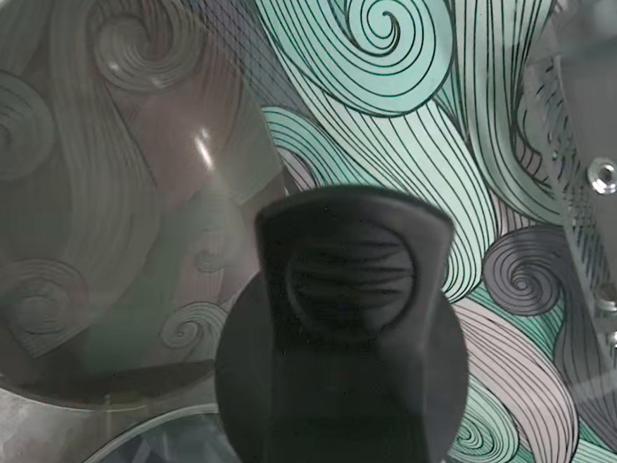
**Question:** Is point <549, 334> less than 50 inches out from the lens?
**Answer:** Yep

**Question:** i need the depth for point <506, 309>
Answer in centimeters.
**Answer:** Estimated at 60.1 centimeters.

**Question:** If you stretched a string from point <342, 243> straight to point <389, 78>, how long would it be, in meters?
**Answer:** My estimate is 0.472 meters.

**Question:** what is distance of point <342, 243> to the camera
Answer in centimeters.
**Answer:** It's about 8.2 centimeters away.

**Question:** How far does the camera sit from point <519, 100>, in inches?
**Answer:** The camera is 18.0 inches from point <519, 100>.

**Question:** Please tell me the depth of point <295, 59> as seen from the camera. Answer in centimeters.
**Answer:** 56.2 centimeters from the camera.

